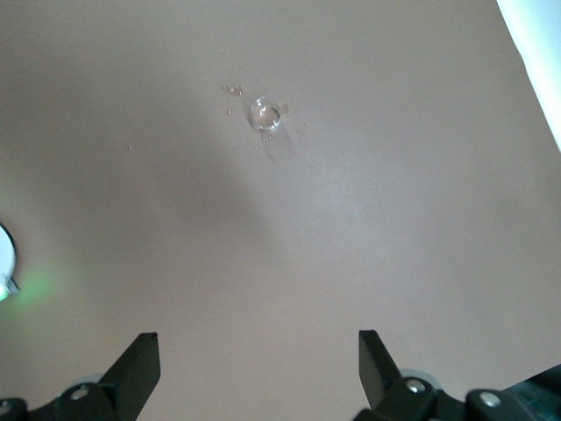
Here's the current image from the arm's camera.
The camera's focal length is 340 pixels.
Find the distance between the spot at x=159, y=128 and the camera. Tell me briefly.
Roughly 59.8 cm.
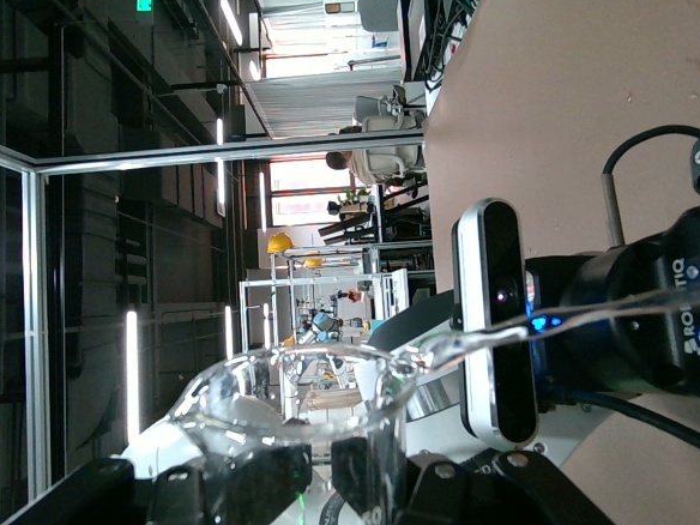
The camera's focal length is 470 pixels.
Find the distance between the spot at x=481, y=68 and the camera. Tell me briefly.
Roughly 76.3 cm.
